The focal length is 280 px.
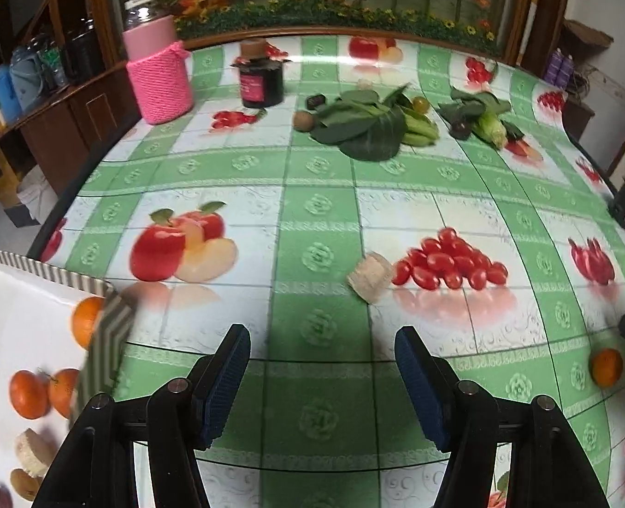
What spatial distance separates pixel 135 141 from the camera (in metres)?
0.297

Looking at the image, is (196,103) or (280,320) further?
(196,103)

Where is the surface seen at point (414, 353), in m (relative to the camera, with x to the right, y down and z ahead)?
(0.036, 0.035, 0.092)

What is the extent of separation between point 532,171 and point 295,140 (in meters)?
0.298

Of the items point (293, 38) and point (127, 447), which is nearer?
point (127, 447)

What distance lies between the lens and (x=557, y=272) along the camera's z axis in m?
0.181

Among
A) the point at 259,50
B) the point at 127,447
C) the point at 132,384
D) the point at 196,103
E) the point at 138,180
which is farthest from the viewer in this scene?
the point at 196,103

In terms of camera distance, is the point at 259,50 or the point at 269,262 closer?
the point at 269,262

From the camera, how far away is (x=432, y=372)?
0.081 meters

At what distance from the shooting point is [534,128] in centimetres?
36.3

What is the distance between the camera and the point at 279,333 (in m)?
0.157

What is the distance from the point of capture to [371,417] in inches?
5.03

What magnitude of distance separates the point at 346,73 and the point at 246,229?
35.0 cm

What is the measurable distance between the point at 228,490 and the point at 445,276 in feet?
0.609

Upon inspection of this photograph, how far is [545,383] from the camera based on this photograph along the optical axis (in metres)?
0.128

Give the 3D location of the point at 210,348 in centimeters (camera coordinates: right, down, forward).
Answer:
(-5.9, 5.4, 15.0)

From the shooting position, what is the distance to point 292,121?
281 mm

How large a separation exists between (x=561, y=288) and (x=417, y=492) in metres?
0.198

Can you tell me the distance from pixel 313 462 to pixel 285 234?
5.74 inches

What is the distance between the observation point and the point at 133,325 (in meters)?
0.156

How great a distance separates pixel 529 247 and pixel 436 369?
0.193 metres

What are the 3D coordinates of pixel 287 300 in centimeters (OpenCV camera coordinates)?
(-1.5, 2.8, 16.9)

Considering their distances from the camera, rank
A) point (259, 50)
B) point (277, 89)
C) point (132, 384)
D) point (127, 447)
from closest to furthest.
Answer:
point (127, 447) → point (132, 384) → point (259, 50) → point (277, 89)
